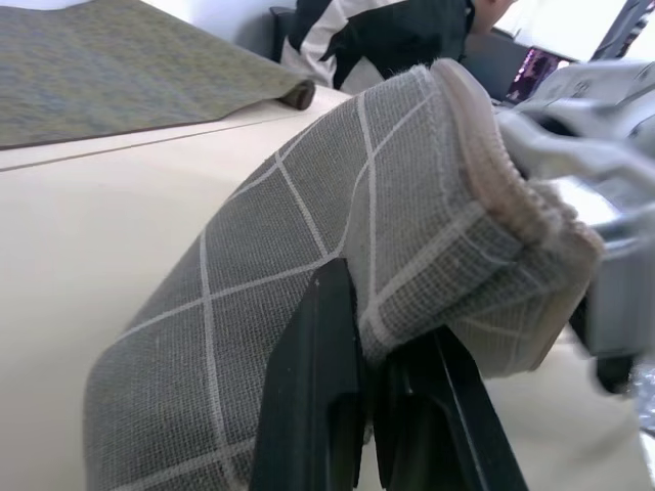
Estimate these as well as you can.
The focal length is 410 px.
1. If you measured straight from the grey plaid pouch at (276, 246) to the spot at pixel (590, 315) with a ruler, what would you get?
79 mm
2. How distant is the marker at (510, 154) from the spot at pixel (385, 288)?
I'd need a view that shows the marker, and this one doesn't.
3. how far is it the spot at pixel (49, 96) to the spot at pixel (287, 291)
313 mm
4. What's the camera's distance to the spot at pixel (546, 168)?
121 mm
